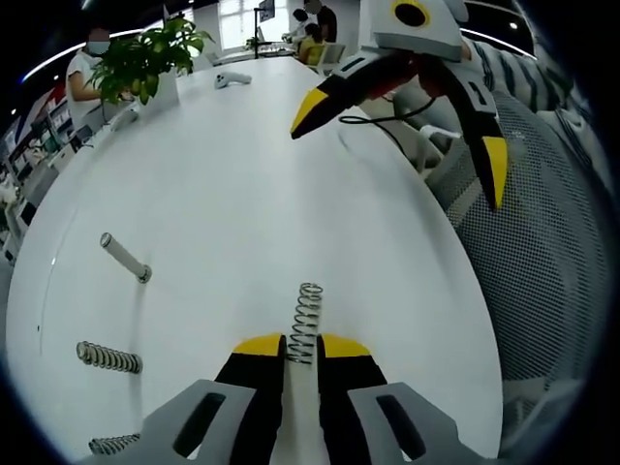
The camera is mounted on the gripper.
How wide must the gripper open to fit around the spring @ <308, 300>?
about 15 millimetres
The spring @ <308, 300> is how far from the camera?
about 137 millimetres
